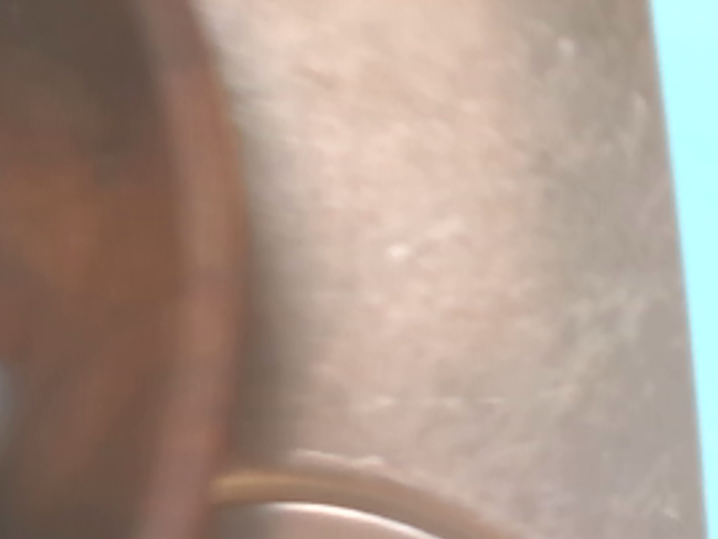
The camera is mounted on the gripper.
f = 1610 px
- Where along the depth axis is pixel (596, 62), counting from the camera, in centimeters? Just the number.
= 22.1
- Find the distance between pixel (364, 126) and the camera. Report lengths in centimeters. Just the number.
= 22.3
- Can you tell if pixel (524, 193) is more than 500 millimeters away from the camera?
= No
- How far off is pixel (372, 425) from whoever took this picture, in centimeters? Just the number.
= 22.1
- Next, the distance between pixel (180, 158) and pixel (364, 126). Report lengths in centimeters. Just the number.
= 5.4
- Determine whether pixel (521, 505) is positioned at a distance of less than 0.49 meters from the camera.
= Yes
